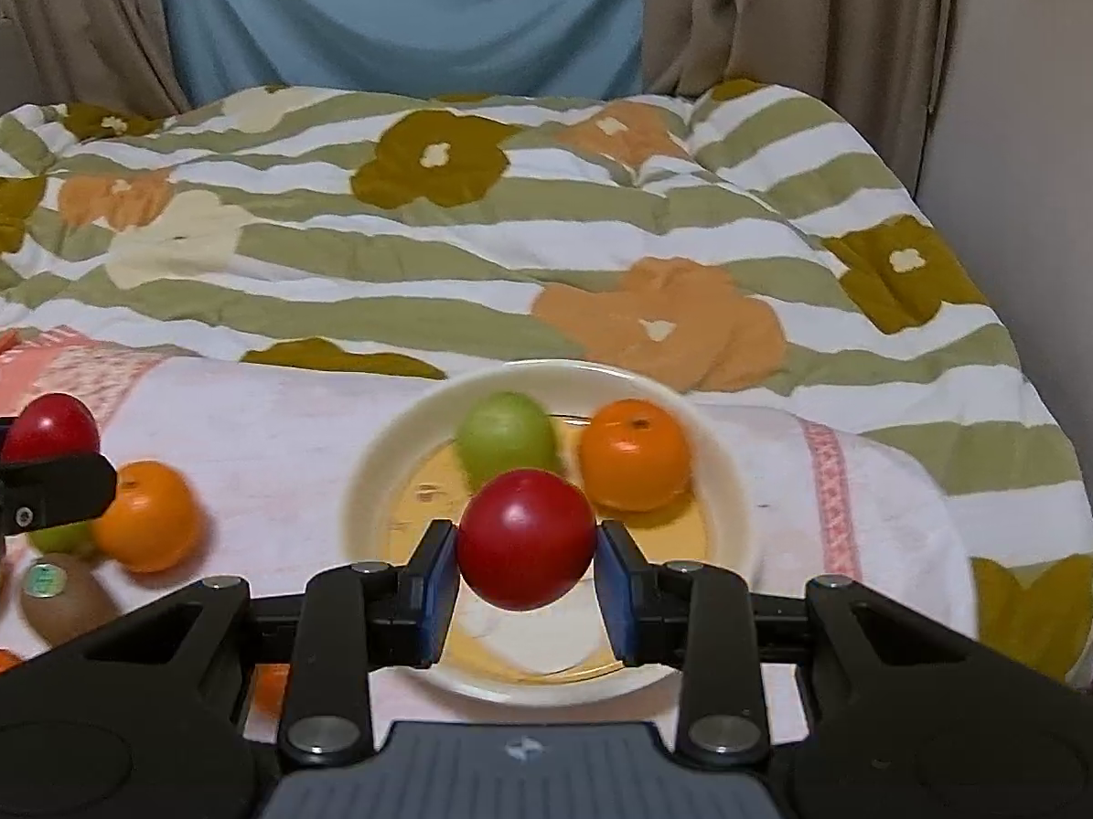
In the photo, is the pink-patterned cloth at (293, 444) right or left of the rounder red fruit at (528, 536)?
left
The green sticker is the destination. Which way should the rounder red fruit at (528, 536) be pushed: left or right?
left
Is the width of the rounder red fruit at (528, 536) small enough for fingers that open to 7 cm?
yep
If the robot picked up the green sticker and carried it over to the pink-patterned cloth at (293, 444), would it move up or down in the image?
up
